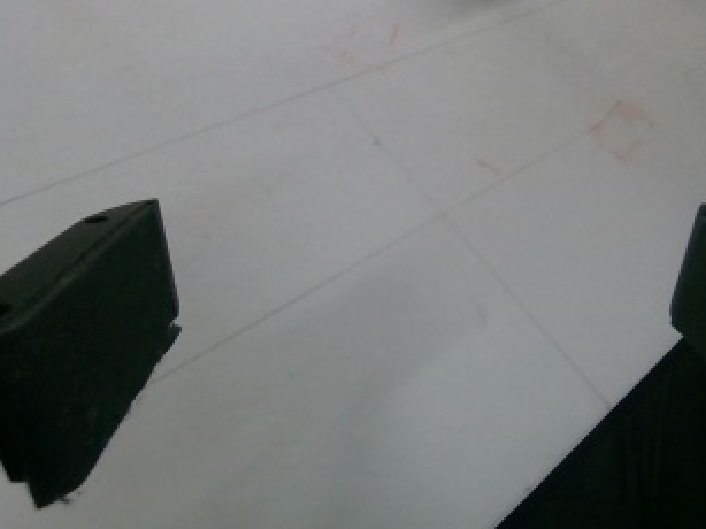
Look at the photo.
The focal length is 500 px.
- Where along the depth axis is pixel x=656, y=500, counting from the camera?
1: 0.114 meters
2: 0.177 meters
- 2
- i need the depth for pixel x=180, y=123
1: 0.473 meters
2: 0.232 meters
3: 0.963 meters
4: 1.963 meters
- 2
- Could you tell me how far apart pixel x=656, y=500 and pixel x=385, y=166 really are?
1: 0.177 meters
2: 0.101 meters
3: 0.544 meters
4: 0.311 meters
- 1
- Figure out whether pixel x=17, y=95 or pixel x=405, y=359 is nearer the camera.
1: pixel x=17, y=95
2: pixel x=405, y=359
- 2
